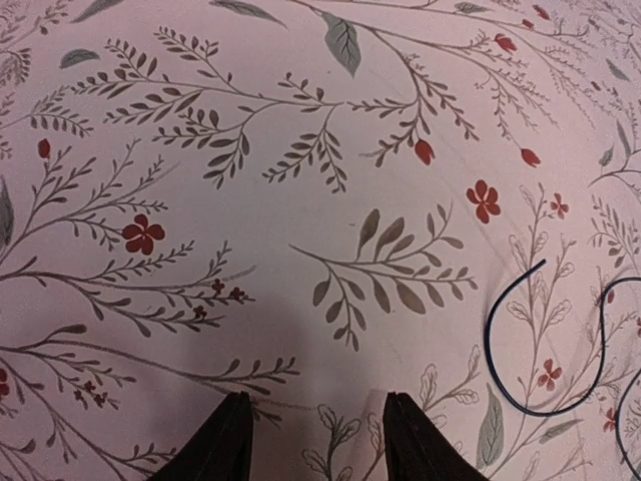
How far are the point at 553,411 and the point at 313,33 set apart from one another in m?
0.195

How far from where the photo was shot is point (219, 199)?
112 millimetres

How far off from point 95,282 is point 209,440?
0.225 ft

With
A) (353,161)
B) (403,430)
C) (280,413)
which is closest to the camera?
(403,430)

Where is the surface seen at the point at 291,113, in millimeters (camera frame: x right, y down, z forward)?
(-9, -46, 122)

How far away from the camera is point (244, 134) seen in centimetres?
11.8

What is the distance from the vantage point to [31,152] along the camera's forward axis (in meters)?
0.106

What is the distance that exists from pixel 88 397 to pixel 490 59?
22.9 centimetres

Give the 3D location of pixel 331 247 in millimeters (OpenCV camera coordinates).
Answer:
(5, 4, 113)

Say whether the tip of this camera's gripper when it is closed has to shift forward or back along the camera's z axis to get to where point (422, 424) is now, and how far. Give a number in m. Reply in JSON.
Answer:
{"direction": "back", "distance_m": 0.021}

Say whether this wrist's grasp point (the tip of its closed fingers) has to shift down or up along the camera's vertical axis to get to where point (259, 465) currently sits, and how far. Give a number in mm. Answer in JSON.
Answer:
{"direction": "down", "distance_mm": 23}

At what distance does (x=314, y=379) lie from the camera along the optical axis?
0.103m

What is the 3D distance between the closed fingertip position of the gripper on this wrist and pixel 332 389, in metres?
0.010

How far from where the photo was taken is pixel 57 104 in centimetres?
11.2

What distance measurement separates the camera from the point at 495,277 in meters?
0.118

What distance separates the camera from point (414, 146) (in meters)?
0.126

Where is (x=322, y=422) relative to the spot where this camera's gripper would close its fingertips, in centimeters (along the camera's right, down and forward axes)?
(0.1, 0.8, 0.6)

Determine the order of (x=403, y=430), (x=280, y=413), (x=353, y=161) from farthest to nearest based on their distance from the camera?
(x=353, y=161), (x=280, y=413), (x=403, y=430)

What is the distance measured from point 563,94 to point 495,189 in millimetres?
95

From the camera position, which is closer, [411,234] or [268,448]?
[268,448]

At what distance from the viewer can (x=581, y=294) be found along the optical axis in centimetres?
12.3

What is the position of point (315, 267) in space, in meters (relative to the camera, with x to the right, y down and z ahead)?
(0.000, 0.010, 0.111)

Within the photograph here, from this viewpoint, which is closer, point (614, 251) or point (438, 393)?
point (438, 393)

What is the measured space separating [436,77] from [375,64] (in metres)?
0.029

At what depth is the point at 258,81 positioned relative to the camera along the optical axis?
124 millimetres

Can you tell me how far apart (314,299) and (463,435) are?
0.076 m

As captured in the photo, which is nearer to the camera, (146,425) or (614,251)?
(146,425)
